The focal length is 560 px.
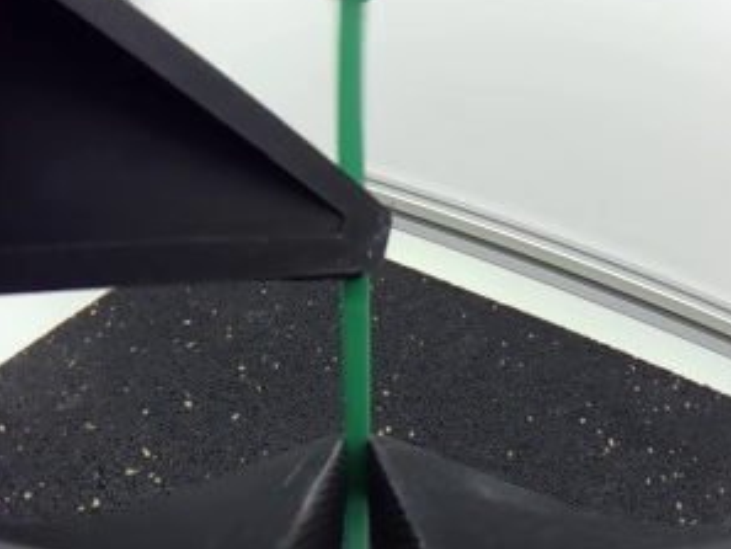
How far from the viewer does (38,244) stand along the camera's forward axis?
0.062 metres

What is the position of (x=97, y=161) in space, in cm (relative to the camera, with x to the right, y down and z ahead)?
(-3.6, -1.5, 6.8)

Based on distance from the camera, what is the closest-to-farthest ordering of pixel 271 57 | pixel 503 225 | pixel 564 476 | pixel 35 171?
pixel 35 171, pixel 564 476, pixel 503 225, pixel 271 57

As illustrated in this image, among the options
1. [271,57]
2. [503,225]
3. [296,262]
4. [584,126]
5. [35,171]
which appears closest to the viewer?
[35,171]

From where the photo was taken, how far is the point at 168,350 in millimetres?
415

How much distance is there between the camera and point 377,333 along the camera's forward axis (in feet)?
1.489

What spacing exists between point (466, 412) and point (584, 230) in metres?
0.281

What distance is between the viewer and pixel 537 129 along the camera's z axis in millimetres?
543

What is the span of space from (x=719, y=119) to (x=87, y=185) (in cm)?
54.1

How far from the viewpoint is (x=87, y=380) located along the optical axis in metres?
0.379

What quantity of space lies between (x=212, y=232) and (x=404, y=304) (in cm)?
41.9

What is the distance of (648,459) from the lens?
1.174ft

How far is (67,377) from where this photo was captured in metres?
0.378

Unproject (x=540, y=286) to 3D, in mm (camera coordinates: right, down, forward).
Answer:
(179, 12, 554)

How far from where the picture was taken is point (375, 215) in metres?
0.093

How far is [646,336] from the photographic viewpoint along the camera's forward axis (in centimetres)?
50.2

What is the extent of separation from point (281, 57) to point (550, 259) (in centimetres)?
40.2

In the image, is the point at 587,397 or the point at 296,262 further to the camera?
the point at 587,397

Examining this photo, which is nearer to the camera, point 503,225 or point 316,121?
point 503,225

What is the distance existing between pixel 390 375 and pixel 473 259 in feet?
0.712

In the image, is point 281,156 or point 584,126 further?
point 584,126

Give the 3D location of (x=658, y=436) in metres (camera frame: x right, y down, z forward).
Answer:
(0.225, 0.122, 0.375)

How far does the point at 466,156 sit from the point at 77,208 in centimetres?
56.7
